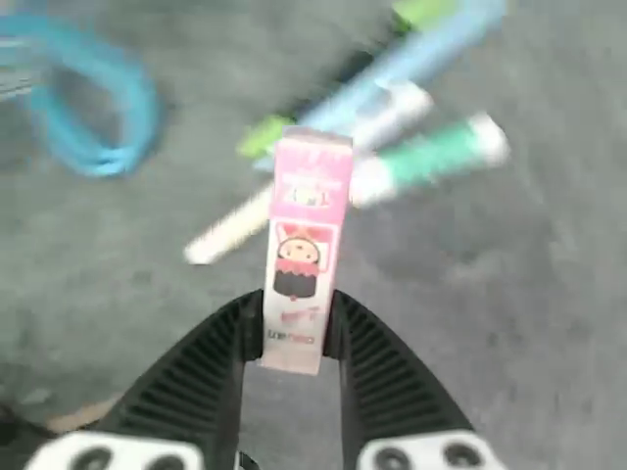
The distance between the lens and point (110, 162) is 21.2 centimeters.
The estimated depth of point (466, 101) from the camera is 23.0 centimeters.
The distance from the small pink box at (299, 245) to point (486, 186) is 16.4 centimeters.
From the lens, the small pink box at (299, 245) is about 10.8 centimeters away.
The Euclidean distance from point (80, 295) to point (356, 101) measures 16.7 centimeters.
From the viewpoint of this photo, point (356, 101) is 21.4 centimeters away.
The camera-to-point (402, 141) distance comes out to 22.9 centimeters.
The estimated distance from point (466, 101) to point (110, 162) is 18.1 centimeters.
